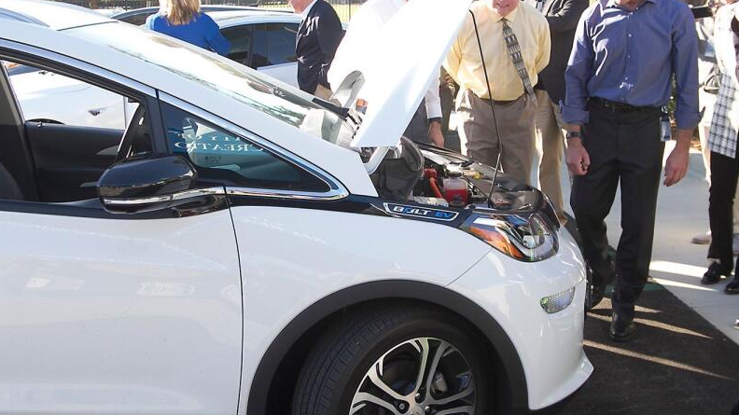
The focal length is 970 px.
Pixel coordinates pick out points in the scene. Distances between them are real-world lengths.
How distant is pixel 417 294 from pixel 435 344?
0.72ft

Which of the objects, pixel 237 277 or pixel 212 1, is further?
pixel 212 1

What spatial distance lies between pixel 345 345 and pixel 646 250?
7.75 ft

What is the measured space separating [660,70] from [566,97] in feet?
1.56

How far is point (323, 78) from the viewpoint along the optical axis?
712cm

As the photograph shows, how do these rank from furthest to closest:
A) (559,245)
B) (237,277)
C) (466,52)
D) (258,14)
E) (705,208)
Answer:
(258,14), (705,208), (466,52), (559,245), (237,277)

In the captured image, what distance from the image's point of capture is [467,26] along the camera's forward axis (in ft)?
18.1

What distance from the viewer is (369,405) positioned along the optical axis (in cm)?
309

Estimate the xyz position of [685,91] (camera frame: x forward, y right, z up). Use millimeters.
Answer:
(4645, 1523, 558)

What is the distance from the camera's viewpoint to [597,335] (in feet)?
16.0

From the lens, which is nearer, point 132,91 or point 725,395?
point 132,91

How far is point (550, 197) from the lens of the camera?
6.92 m

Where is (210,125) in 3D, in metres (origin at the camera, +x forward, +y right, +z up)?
(3.00, -0.49, 0.25)

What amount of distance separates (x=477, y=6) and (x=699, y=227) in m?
2.48

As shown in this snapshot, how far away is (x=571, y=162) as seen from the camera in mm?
4813

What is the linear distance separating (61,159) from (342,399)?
2.11 m

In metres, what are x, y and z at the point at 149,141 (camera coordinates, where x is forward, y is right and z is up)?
(3.07, -0.69, 0.21)

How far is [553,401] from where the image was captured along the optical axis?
3.26 meters

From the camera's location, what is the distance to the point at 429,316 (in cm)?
305

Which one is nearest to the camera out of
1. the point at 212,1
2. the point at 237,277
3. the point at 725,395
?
the point at 237,277

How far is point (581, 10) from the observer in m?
6.46

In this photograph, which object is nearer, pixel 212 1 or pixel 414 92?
pixel 414 92

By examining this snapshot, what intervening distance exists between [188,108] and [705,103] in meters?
4.11
